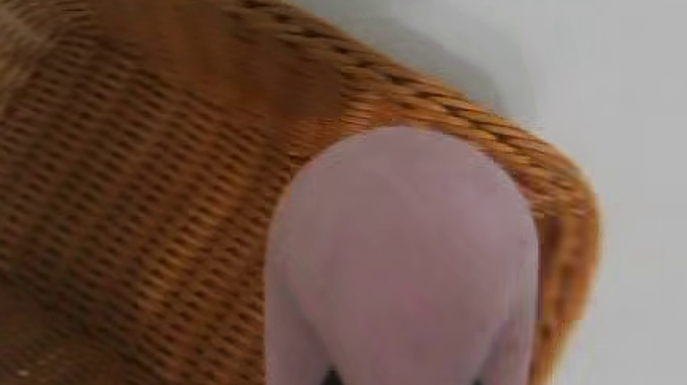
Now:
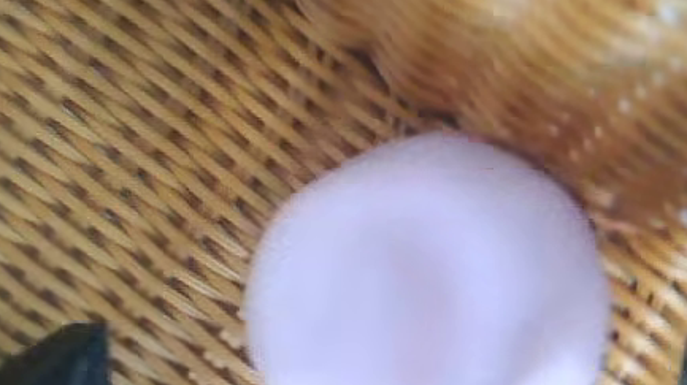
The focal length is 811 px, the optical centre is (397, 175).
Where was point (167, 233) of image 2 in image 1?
[160, 222]
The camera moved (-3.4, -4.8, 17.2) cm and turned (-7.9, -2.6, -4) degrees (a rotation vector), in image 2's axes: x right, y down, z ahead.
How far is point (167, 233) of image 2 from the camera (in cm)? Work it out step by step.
Match in image 1: (160, 222)
Lens distortion: small
With the camera's turn undone = (160, 222) rotated by (7.9, 2.6, 4) degrees = (200, 95)
Shift in y = 95 − 233 = -138 px
Pixels from centre = 95 − 175 = -80 px
Depth = (focal length × move down − pixels from centre × move ahead) ÷ shift = (811 × (-4.8) − (-80) × 17.2) ÷ (-138) = (-3892.8 − (-1376)) ÷ (-138) = -2516.8 ÷ (-138) = 18.2 cm
